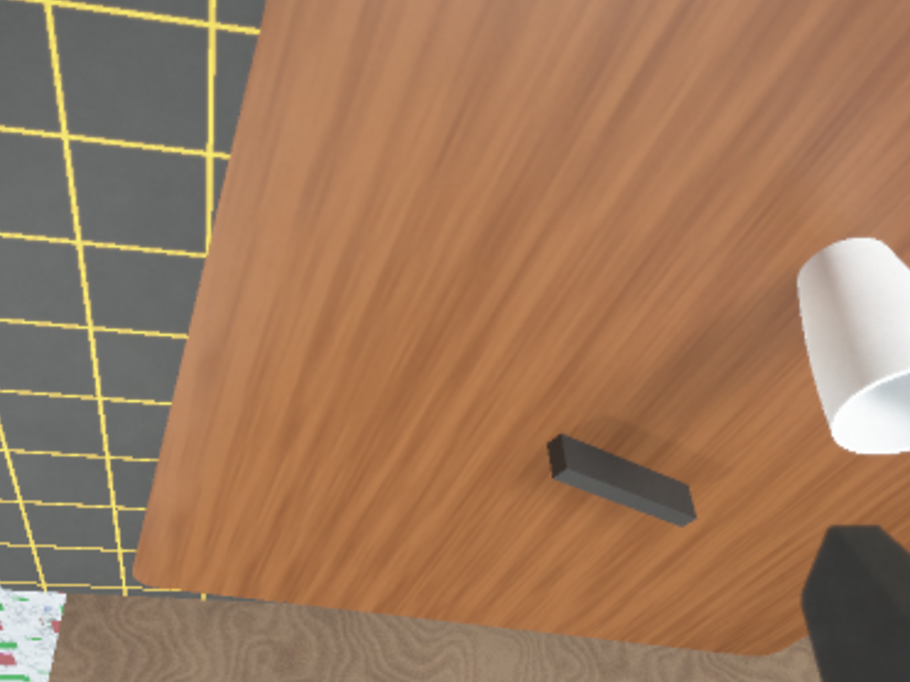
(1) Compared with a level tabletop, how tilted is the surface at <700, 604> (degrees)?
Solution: 0
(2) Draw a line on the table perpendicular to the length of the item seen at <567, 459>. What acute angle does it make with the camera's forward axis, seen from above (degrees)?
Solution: 36
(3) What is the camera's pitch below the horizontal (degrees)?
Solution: 41
